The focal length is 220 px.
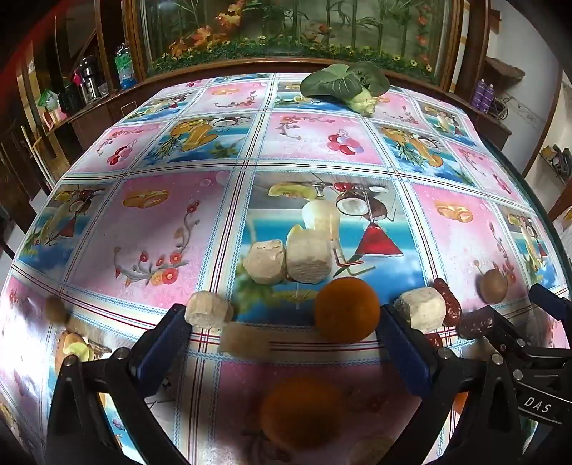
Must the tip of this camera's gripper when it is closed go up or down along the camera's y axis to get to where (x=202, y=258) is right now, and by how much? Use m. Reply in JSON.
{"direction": "up", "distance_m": 0.024}

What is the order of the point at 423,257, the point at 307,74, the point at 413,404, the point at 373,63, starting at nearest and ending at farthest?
the point at 413,404, the point at 423,257, the point at 307,74, the point at 373,63

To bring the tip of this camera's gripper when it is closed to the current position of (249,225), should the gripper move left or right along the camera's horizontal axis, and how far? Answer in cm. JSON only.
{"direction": "left", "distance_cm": 2.3}

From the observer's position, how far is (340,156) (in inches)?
7.84

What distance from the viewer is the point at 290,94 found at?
1.049 ft

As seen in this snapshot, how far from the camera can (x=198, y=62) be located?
2.659 feet

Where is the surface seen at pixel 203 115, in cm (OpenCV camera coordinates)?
(-12.0, -18.8, 27.3)

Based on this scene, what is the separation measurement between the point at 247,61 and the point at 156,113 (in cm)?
82.2

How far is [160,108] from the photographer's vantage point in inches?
12.26

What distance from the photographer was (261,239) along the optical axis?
0.460 feet

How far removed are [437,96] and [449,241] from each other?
4.179 feet

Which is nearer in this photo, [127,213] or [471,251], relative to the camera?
[471,251]

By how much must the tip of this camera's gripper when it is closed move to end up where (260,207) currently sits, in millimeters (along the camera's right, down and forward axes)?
(-17, -60, 26)

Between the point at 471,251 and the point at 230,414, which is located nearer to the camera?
the point at 230,414

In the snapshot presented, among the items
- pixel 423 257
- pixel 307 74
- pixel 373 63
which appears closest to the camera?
pixel 423 257

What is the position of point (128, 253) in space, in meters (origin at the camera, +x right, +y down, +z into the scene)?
(-0.114, 0.008, 0.132)

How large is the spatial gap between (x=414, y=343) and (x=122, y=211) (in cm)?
22.6

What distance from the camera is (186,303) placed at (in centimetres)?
11.3

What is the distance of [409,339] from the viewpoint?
73 mm

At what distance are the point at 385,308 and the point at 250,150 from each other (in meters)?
0.182

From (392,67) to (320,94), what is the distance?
1011 mm

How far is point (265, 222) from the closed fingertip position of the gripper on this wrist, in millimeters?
53

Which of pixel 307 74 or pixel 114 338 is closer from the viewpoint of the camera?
pixel 114 338

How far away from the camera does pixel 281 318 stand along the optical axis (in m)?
0.110

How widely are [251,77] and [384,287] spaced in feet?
1.493

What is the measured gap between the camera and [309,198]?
16.2cm

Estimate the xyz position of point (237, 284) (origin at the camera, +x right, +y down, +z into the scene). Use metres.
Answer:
(-0.026, 0.024, 0.122)
